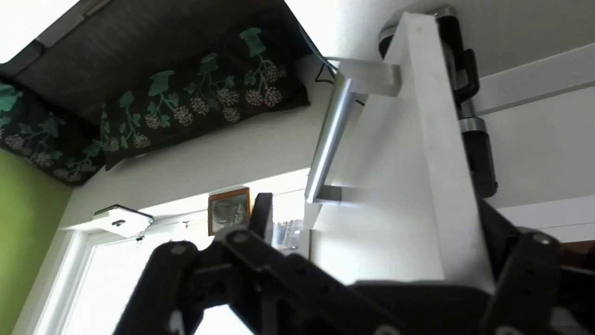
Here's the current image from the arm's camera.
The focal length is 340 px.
farther from camera: the spot at [192, 26] than the metal bar handle at pixel [329, 139]?
A. No
B. Yes
B

Camera distance of the spot at [62, 279]?
A. 326.5 centimetres
B. 667.9 centimetres
C. 1366.3 centimetres
D. 159.6 centimetres
D

Give the depth of the spot at [155, 221] relative to the camera.
A. 150.1 centimetres
B. 101.7 centimetres
A

